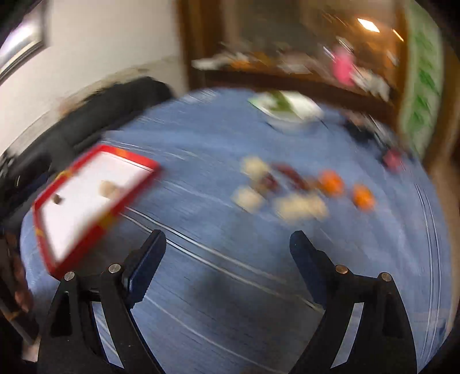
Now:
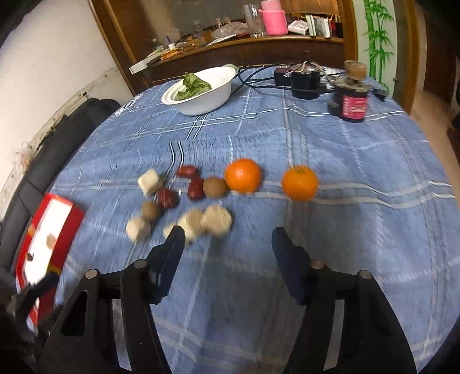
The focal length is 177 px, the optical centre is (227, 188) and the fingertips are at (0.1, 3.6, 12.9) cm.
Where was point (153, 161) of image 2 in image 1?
[250, 153]
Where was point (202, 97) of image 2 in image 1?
[291, 120]
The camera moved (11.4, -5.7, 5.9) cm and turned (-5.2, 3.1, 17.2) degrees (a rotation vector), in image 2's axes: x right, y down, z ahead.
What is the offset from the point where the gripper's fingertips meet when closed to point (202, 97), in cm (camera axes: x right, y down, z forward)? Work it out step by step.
In image 1: (291, 120)
Lens distortion: too large to triangulate
Depth by eye ~ 26.3 cm
Right of the camera ~ -4.0 cm
Down from the camera ~ -14.9 cm
From the fingertips = (right, down, depth) - fingertips = (-4.0, -14.9, 26.3) - (0.1, 3.6, 12.9) = (-4.1, -18.5, 13.4) cm
Would closing now pinch that exact spot? no
